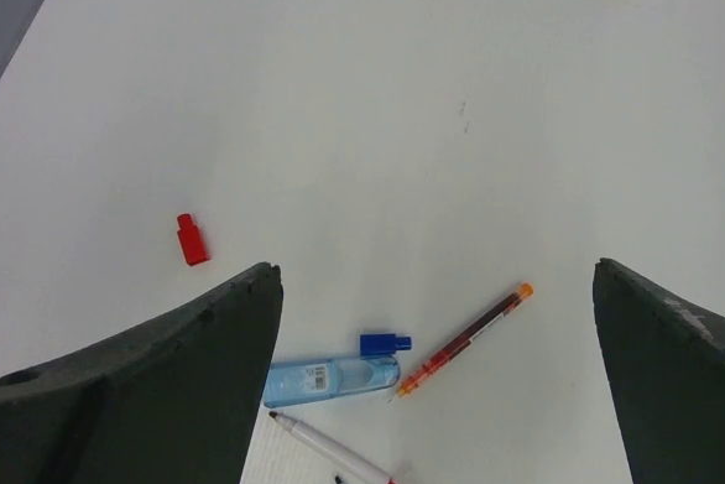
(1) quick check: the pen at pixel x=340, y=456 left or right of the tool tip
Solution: left
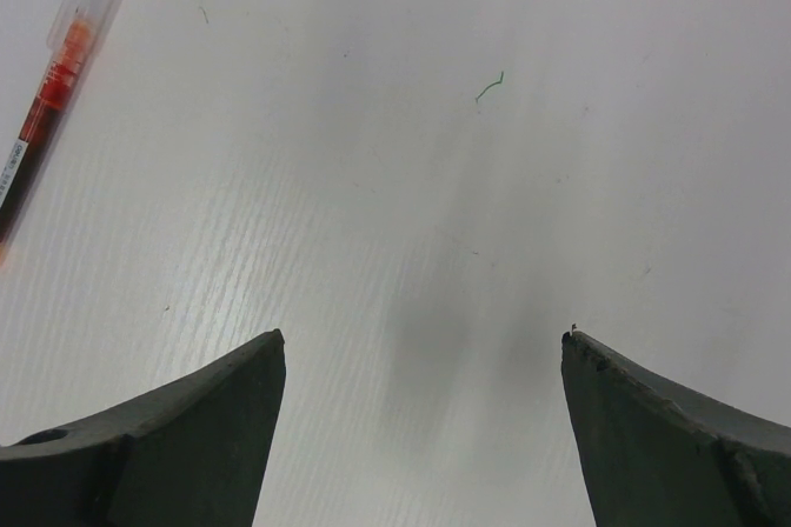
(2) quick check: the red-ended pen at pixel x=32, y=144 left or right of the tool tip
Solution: left
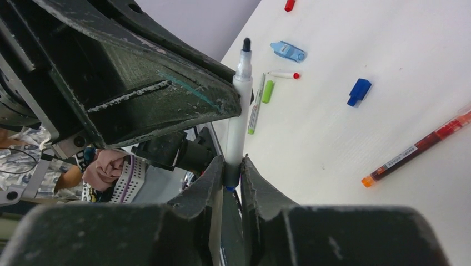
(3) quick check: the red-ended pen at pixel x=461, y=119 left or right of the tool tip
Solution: right
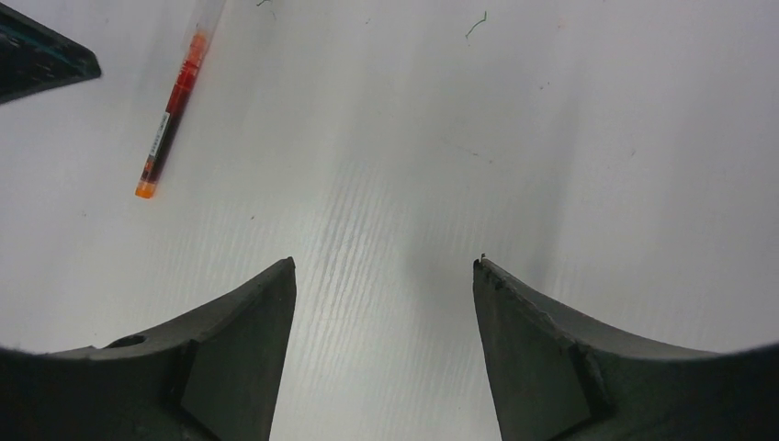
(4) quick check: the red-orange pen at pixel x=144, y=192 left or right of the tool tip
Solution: left
